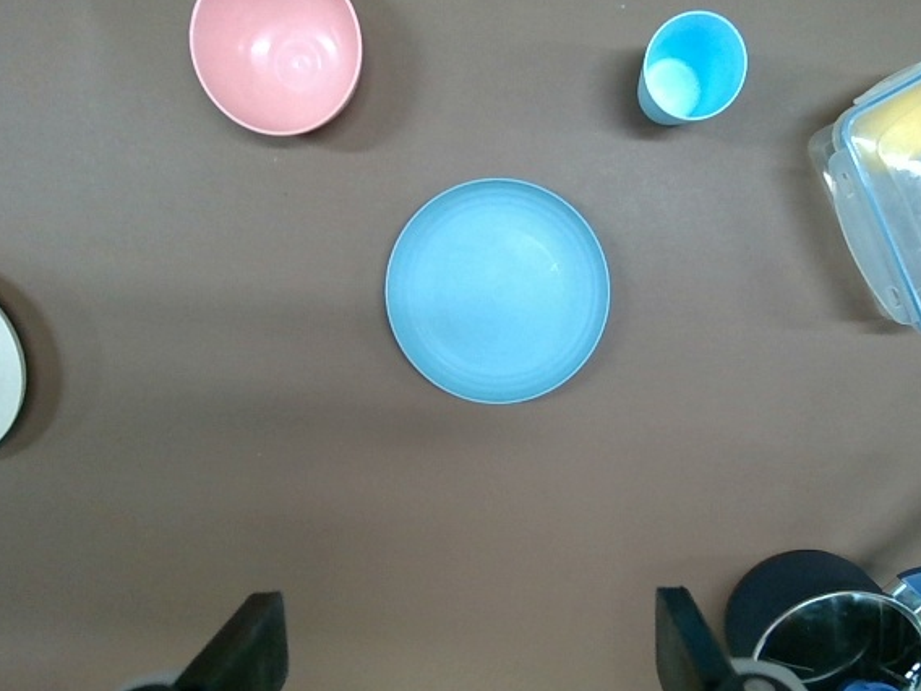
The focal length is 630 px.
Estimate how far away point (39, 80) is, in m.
0.55
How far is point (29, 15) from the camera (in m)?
0.54
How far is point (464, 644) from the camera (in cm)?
65.0
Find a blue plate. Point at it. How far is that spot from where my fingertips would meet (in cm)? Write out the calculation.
Where the fingertips would meet: pixel (473, 597), depth ≈ 16.4 cm
Blue plate: pixel (500, 292), depth ≈ 57.7 cm
Forward = object depth - fingertip depth = 57.7 - 16.4 = 41.3 cm
Right of the fingertips ≈ -0.3 cm
Down from the fingertips ≈ -13.0 cm
Total distance = sqrt(forward^2 + right^2 + down^2) = sqrt(41.3^2 + (-0.3)^2 + (-13.0)^2) = 43.3 cm
